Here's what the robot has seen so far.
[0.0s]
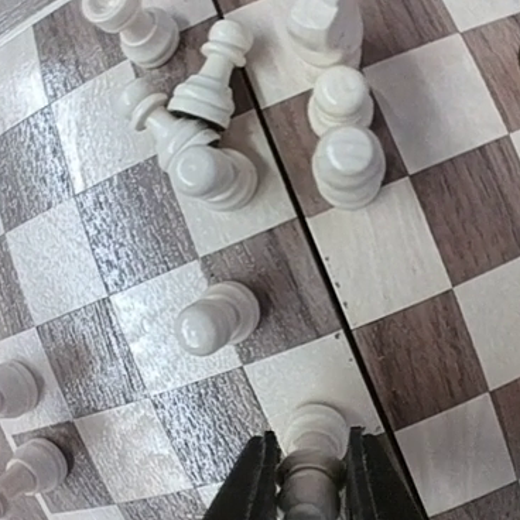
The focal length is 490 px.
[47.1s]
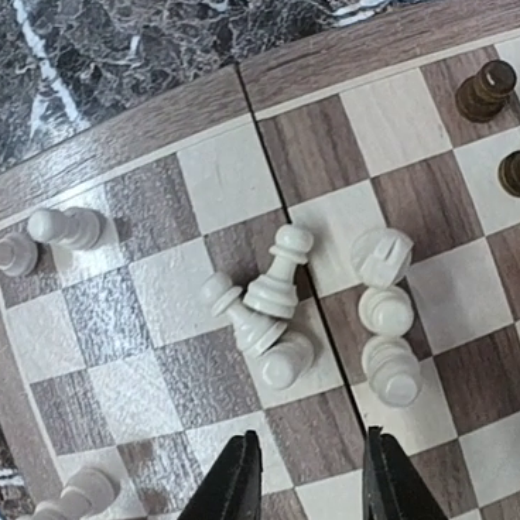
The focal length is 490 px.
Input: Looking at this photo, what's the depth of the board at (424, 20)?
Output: ~16.0 cm.
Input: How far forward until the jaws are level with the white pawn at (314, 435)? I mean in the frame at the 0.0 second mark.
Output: ~1.1 cm.
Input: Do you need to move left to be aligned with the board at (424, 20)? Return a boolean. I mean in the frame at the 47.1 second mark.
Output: False
